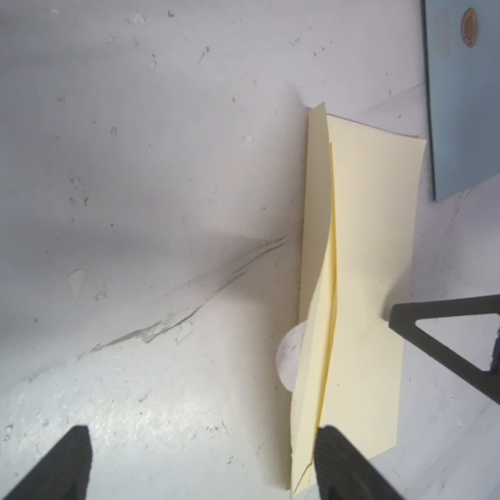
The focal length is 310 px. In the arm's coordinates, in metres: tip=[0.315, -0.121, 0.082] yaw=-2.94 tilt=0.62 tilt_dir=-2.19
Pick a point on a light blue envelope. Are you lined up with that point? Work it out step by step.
Light blue envelope: pixel (464, 89)
Going straight down, the gripper lands at: (149, 374)
Gap right in the picture ≈ 0.253 m
Gap up in the picture ≈ 0.172 m
Picture right, in the arm's axes = (cos(yaw), sin(yaw)) = (cos(-2.94), sin(-2.94)) = (-0.980, -0.200)
Picture up, in the arm's axes = (-sin(yaw), cos(yaw)) = (0.200, -0.980)
Move = gap right * picture right + gap up * picture up = 0.253 * (-0.980, -0.200) + 0.172 * (0.200, -0.980) = (-0.214, -0.219) m
New position = tip + move = (0.315, -0.121) + (-0.214, -0.219) = (0.101, -0.340) m
Distance to move = sqrt((-0.214)^2 + (-0.219)^2) = 0.306 m
Lined up (within 0.02 m)? 0.306 >= 0.02, so no
